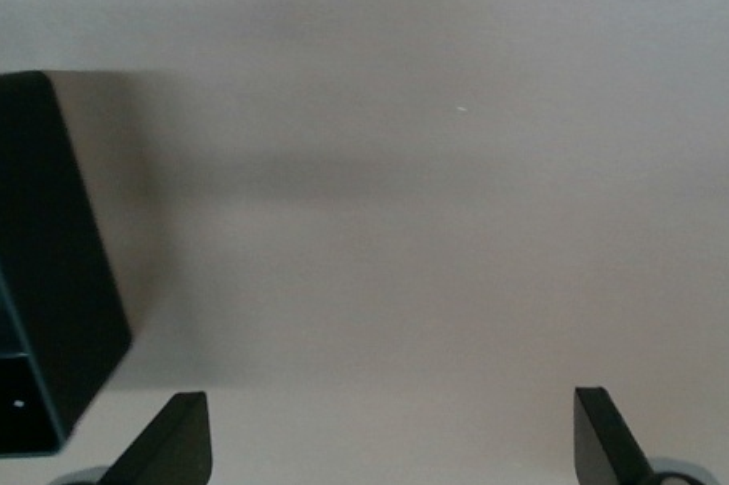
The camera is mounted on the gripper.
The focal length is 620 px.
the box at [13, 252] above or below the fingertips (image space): above
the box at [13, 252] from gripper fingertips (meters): 0.305
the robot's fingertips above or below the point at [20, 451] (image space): above
